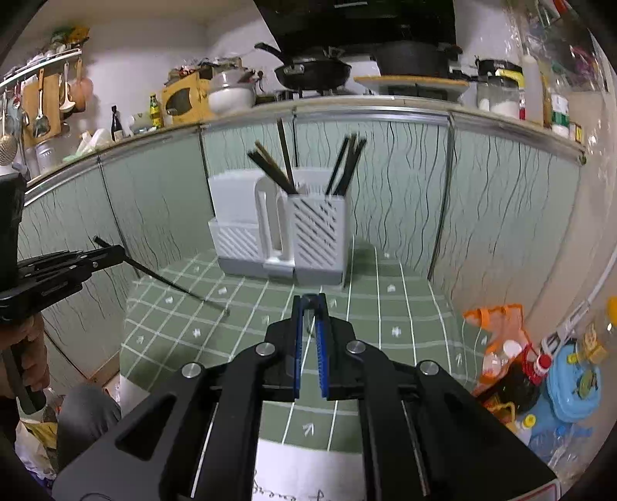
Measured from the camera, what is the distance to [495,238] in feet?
1.64

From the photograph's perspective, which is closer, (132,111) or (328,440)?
(328,440)

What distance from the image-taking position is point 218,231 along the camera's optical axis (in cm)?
39.7

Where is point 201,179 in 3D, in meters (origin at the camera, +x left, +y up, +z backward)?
(0.445, 0.288, -0.914)

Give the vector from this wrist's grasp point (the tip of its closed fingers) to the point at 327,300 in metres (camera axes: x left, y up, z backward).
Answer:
(-0.034, -0.049, -0.242)

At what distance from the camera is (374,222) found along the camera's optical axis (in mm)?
687

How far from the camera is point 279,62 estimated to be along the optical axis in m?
1.05

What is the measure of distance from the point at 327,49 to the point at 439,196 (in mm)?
718

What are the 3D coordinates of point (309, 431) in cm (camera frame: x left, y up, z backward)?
(-0.4, -19.8, -19.7)

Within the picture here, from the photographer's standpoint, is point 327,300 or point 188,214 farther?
point 188,214

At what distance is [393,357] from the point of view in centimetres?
27.0

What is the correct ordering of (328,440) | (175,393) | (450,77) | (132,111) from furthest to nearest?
(132,111) → (450,77) → (328,440) → (175,393)

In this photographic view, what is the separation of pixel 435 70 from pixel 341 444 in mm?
961

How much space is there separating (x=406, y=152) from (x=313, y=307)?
57.0cm

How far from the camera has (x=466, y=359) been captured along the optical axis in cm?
25.5

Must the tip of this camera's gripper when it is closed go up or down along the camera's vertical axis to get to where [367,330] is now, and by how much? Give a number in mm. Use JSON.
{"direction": "down", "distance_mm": 82}

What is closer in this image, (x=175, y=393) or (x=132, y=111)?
(x=175, y=393)

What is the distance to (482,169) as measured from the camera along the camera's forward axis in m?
0.45

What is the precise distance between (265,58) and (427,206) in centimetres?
126.2

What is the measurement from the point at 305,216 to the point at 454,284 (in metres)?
0.56

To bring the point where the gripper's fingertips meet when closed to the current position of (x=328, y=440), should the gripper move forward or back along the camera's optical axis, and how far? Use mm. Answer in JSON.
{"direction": "forward", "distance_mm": 57}

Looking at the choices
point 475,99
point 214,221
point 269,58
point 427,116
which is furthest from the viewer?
point 269,58

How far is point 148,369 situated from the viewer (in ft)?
0.83

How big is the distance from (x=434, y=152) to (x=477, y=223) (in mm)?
223

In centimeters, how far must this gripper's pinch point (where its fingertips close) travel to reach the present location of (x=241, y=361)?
6.2

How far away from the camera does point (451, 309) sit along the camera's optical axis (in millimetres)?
316

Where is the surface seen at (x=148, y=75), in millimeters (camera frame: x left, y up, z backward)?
(936, 1017, -891)
